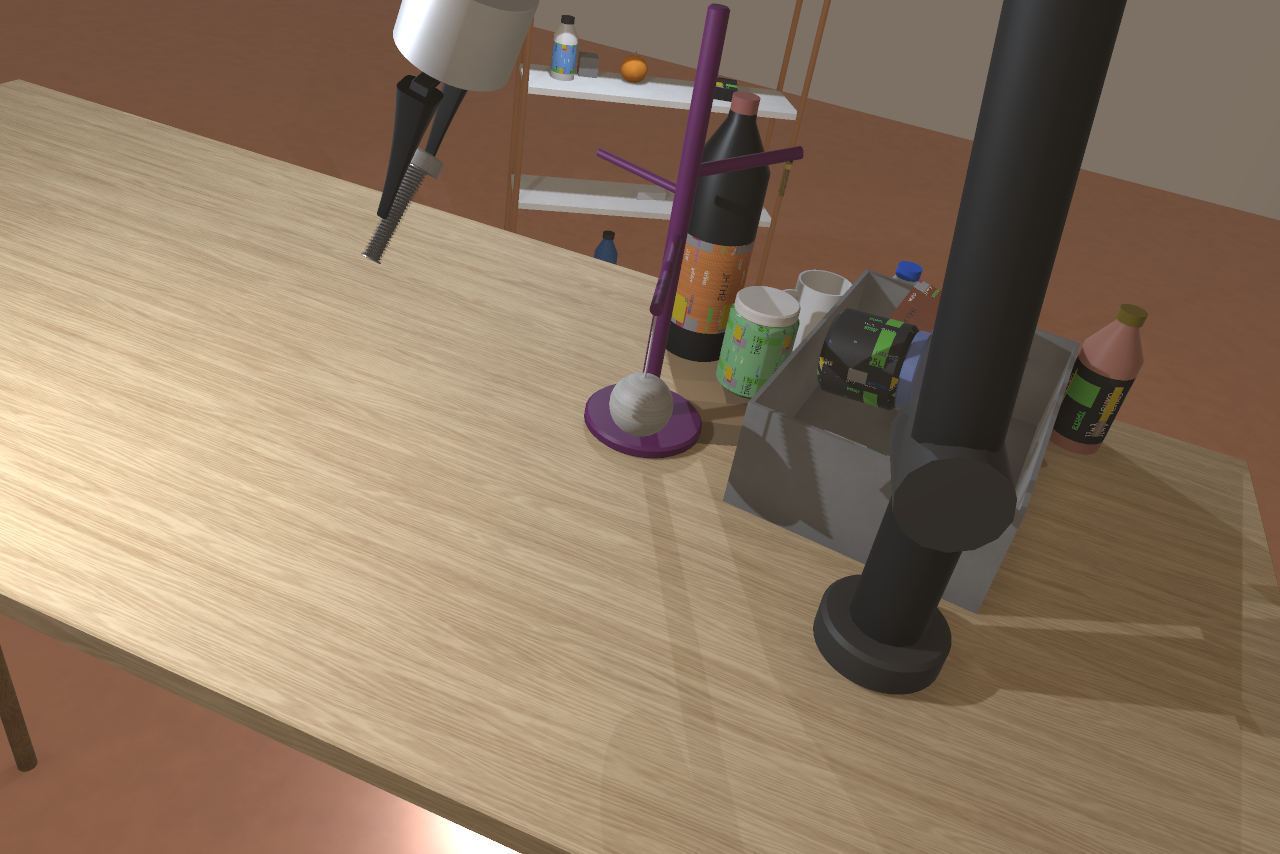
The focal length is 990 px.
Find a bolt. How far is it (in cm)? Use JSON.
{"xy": [403, 197], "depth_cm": 70.6}
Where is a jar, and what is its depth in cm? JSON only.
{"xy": [873, 359], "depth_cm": 96.4}
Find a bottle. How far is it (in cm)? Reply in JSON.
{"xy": [719, 237], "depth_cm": 111.4}
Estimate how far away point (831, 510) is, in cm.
93.5
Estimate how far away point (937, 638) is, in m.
0.828
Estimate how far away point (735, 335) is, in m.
1.119
